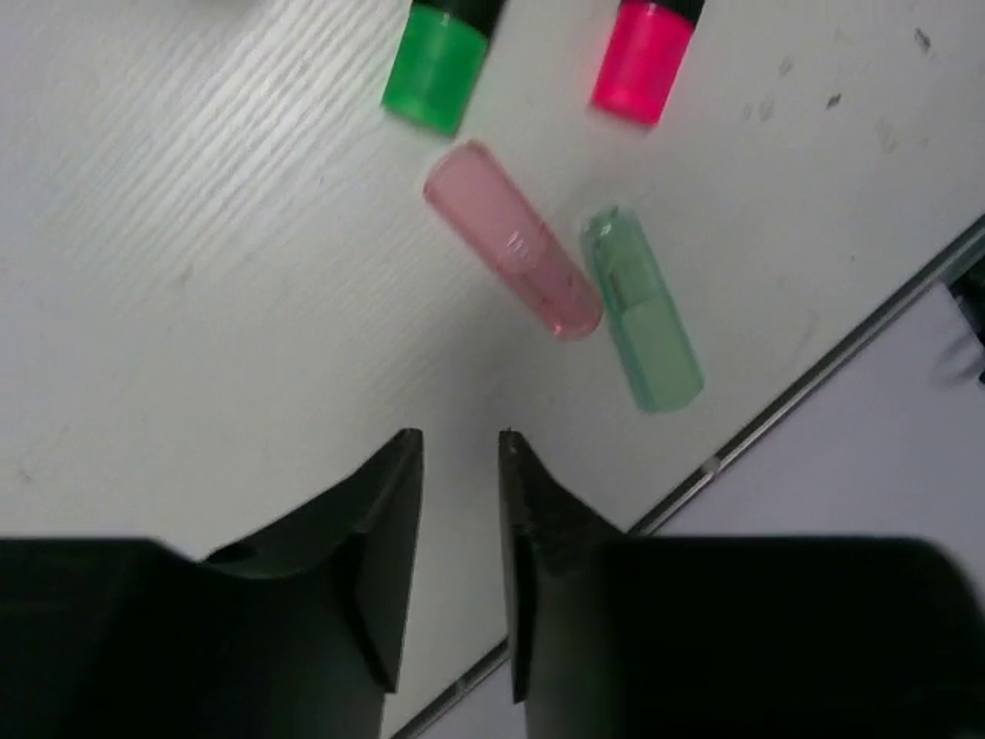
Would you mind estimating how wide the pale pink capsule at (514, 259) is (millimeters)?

26 mm

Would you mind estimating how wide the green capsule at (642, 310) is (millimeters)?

26 mm

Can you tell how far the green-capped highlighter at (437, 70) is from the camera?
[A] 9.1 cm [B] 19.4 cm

[B]

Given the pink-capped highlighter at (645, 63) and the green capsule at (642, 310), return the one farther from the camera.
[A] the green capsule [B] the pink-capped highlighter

[A]

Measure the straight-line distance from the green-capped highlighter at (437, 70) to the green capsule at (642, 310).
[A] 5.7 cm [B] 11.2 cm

[B]

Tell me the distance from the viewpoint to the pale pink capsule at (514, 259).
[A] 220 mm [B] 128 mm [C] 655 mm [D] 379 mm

[A]

